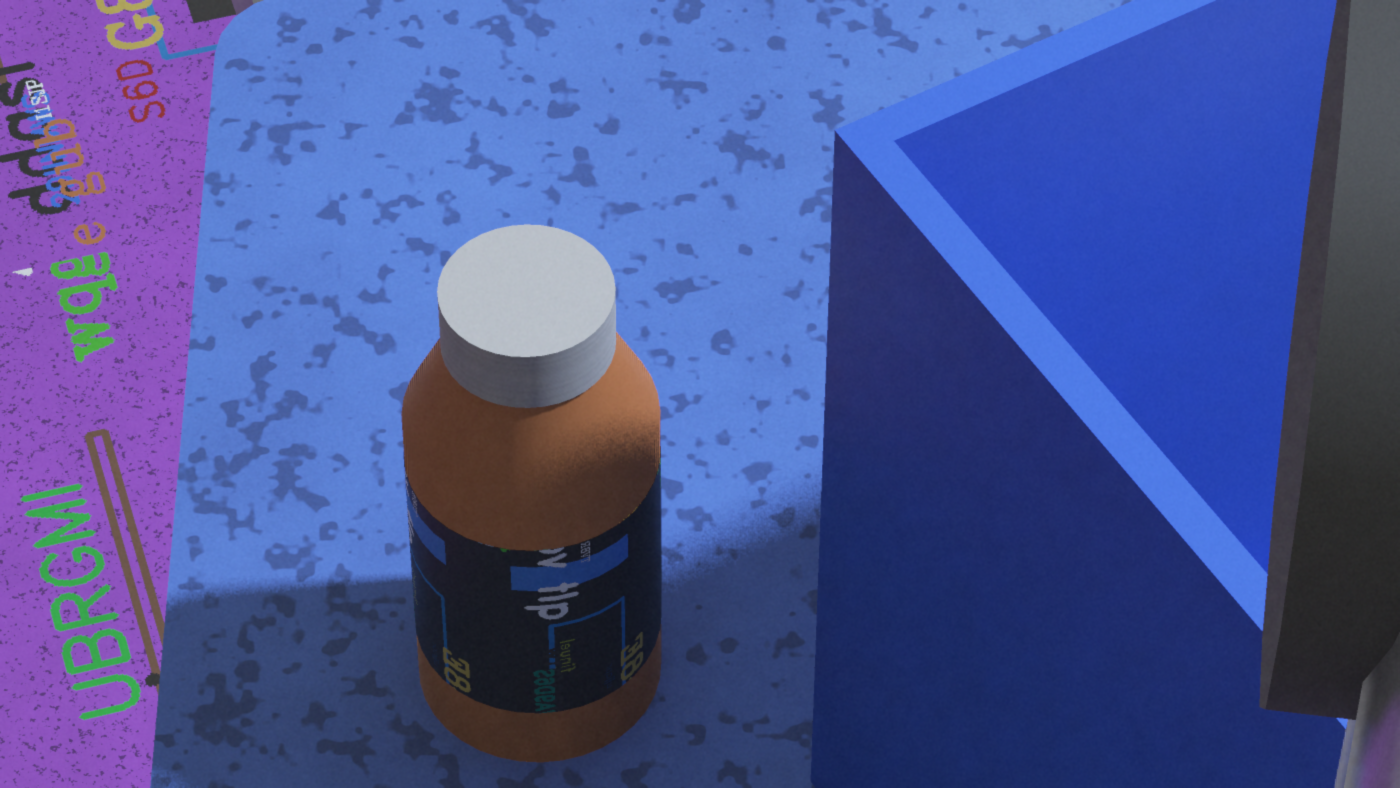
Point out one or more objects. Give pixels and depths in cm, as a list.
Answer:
- bottle (534, 502): 79.0 cm

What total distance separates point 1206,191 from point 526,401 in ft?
0.39

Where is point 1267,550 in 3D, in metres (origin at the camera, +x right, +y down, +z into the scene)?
(0.105, 0.029, 0.861)

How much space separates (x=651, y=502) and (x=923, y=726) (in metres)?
0.07

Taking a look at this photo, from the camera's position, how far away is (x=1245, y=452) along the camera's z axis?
0.83 meters

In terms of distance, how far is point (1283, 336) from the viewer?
2.664 ft

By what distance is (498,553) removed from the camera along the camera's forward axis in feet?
2.62

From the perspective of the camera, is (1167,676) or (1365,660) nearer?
(1365,660)

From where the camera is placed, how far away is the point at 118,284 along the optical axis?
6.544 ft

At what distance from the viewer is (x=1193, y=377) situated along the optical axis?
805 mm

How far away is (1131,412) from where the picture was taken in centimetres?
80.2

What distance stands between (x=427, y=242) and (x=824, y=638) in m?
0.16

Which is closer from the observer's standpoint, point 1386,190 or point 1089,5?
point 1386,190

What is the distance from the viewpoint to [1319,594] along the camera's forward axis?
35.0 centimetres

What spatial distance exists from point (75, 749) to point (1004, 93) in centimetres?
116.7

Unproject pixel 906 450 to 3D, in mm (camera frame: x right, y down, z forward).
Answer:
(33, 9, 739)

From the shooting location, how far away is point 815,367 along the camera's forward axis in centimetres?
90.7

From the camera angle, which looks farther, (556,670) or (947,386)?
(556,670)
